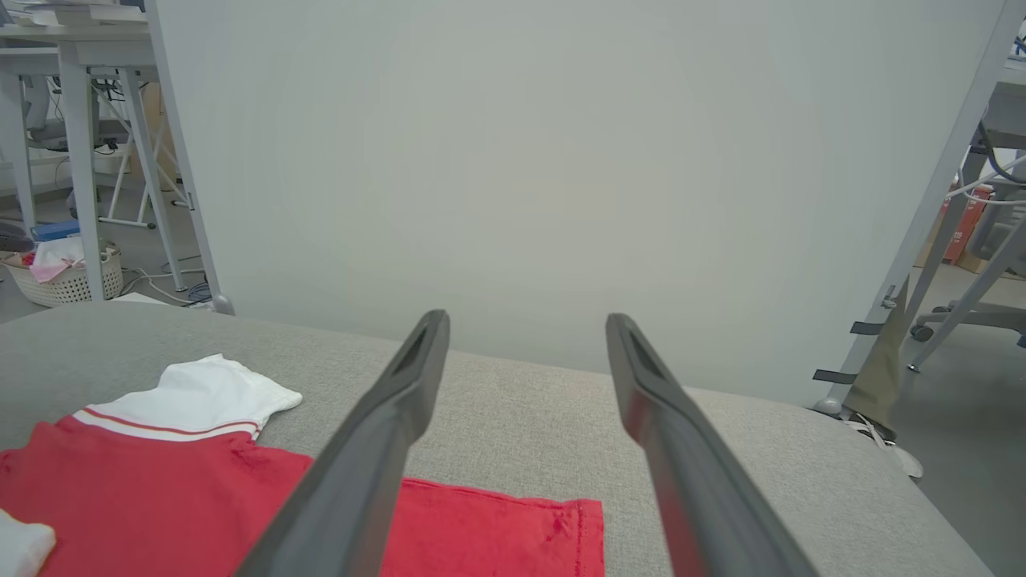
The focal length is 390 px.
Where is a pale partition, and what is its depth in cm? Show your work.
Location: (562, 160)
Edges: (199, 201), (920, 201)
Apparent size = 920 - 199 = 721 px
Real size ≈ 117.3 cm
Depth = focal length * real size / apparent size = 390 * 117.3 / 721 = 63.4 cm
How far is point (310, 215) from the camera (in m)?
0.704
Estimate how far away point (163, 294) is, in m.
1.337
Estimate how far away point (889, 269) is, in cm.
54.1
